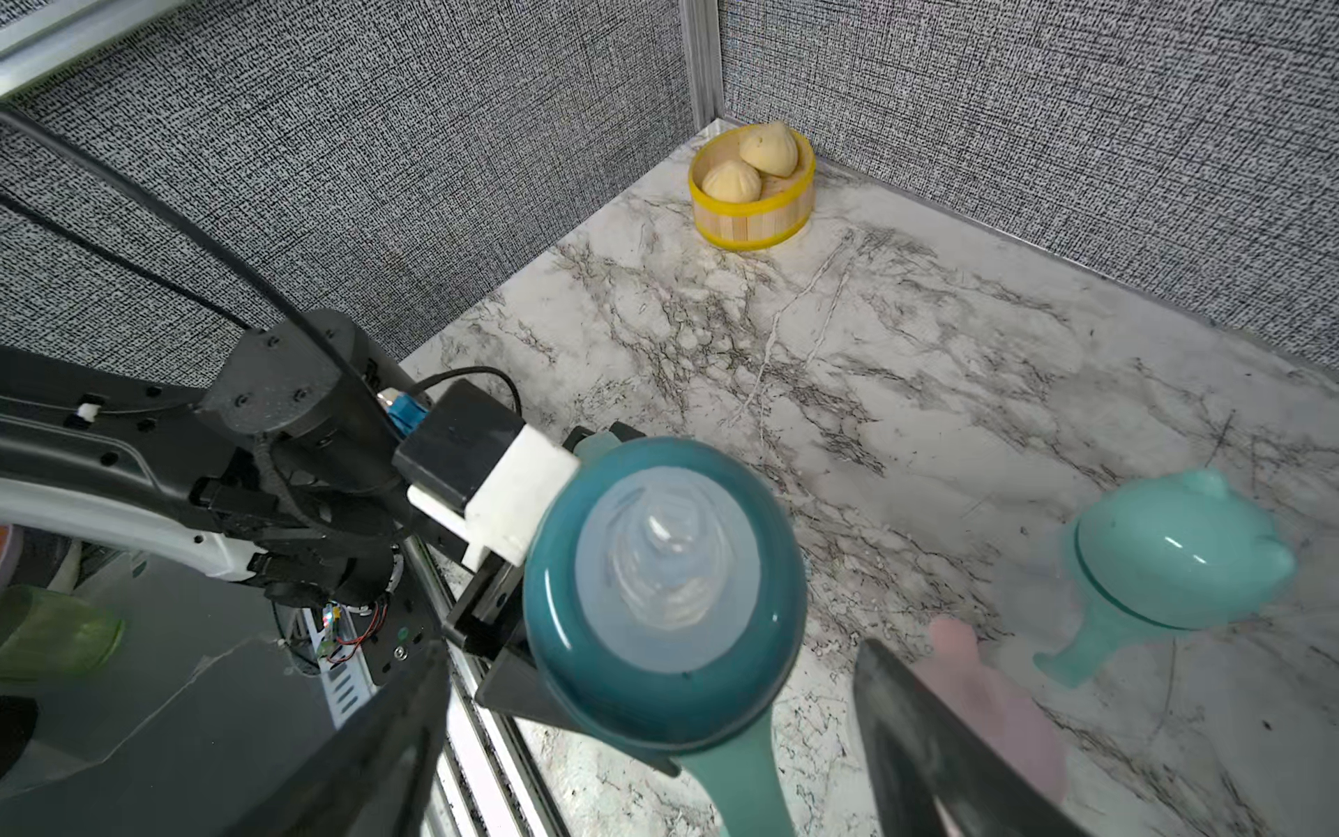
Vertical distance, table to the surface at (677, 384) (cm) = 0.0
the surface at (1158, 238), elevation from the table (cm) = 4.8
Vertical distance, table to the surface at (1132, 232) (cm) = 4.4
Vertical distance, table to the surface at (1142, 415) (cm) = 0.0
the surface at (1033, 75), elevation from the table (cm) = 14.4
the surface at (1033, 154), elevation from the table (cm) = 7.9
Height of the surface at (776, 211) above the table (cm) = 5.0
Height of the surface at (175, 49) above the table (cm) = 34.3
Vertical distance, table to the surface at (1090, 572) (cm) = 13.6
